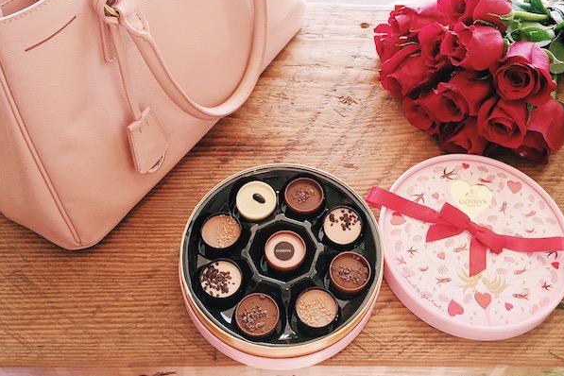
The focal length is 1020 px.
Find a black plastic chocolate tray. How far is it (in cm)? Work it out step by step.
Position in the image: (259, 264)
Endpoints: (181, 254), (382, 250)
Size in pixels = sqrt((382 - 181)**2 + (254 - 250)**2) = 201 px
Physical size ~ 15.5 cm
Distance from the camera = focal length * physical size / size in pixels = 1020 * 15.5 / 201 = 78.7 cm
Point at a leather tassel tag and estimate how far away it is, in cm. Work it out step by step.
Position in the image: (147, 143)
Endpoints: (145, 108), (149, 172)
Size in pixels = sqrt((149 - 145)**2 + (172 - 108)**2) = 64 px
Physical size ~ 5.0 cm
Distance from the camera = focal length * physical size / size in pixels = 1020 * 5.0 / 64 = 79.7 cm
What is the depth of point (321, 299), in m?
0.763
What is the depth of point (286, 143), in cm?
87.3
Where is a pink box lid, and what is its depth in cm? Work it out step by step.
Position in the image: (448, 259)
Endpoints: (406, 172), (540, 321)
Size in pixels = sqrt((540 - 406)**2 + (321 - 172)**2) = 200 px
Physical size ~ 15.8 cm
Distance from the camera = focal length * physical size / size in pixels = 1020 * 15.8 / 200 = 80.6 cm
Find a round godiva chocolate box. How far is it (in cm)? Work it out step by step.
Position in the image: (280, 265)
Endpoints: (230, 356), (331, 177)
Size in pixels = sqrt((331 - 230)**2 + (356 - 177)**2) = 206 px
Physical size ~ 15.7 cm
Distance from the camera = focal length * physical size / size in pixels = 1020 * 15.7 / 206 = 77.7 cm
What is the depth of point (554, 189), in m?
0.854
